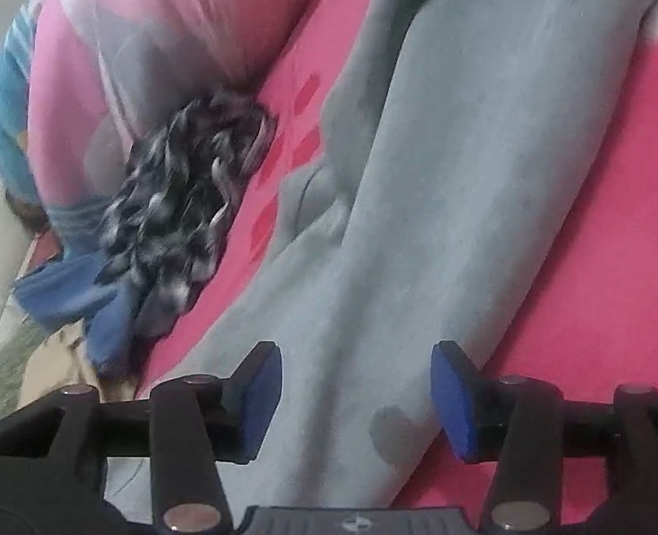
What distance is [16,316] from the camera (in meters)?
1.25

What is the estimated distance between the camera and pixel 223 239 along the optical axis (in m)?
0.55

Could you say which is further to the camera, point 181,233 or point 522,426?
point 181,233

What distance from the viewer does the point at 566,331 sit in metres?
0.16

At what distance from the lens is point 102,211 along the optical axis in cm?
84.1

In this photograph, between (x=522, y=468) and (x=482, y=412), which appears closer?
(x=522, y=468)

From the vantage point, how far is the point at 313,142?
45.8 centimetres

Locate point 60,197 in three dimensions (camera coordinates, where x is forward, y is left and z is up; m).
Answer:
(0.799, 0.417, 0.101)

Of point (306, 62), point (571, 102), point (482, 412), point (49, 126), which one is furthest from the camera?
point (49, 126)

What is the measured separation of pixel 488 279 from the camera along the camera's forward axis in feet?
0.55

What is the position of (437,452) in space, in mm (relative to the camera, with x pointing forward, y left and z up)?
(180, -36, -63)

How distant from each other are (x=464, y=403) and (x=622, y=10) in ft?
0.47

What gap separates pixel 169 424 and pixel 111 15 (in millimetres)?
664

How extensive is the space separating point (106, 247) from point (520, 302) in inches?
25.07

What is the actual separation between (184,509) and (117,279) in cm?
66.6

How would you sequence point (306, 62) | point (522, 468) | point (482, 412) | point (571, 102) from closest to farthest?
point (522, 468) → point (482, 412) → point (571, 102) → point (306, 62)

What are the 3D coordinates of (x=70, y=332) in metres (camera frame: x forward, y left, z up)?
(0.675, 0.335, -0.088)

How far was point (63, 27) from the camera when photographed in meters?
0.64

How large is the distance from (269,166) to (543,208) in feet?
1.29

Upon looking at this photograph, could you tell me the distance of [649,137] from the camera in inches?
5.91

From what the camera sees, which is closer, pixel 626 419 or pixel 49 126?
pixel 626 419

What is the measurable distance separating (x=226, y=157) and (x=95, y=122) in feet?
0.94

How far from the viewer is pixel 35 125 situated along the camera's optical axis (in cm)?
72.6
